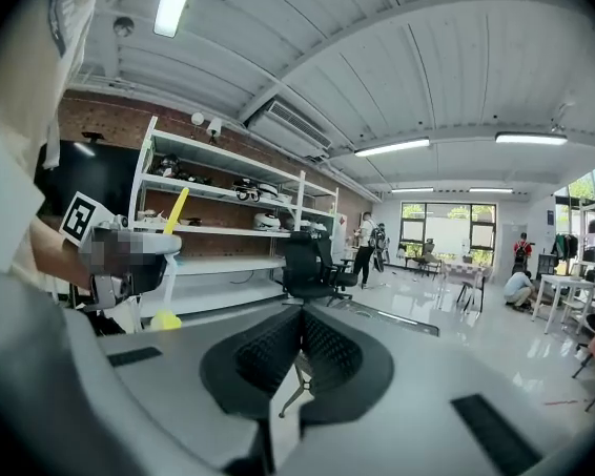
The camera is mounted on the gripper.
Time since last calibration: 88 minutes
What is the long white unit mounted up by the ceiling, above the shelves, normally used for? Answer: It looks like an air conditioner, which is used to cool or heat a room.
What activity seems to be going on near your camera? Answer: Someone at the left seems to be handling a gripper-like device with a square black-and-white marker on it.
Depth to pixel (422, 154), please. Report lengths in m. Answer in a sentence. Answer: From where the picture was taken, pixel (422, 154) is about 2.44 m away.
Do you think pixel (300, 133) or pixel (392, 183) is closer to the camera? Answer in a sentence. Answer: Of pixel (300, 133) and pixel (392, 183), the one in front from the camera's view is pixel (300, 133).
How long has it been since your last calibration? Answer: 88 minutes
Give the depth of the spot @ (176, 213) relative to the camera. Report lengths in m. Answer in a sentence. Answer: The spot @ (176, 213) has a depth from the camera of 0.22 m.
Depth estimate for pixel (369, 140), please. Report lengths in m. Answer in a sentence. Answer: The camera is separated from pixel (369, 140) by 2.48 m.
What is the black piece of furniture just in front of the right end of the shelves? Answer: An office chair
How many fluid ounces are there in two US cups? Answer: Two US cups hold 16 US fluid ounces.
